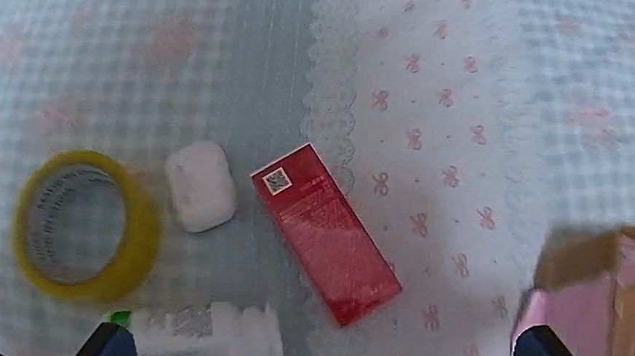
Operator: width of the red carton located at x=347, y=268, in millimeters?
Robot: 37
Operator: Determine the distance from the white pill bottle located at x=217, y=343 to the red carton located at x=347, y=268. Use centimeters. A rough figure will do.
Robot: 8
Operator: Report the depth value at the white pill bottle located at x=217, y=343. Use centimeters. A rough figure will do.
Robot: 22
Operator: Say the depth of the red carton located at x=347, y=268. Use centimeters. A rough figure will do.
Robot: 23
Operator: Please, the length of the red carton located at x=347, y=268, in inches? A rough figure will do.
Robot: 4
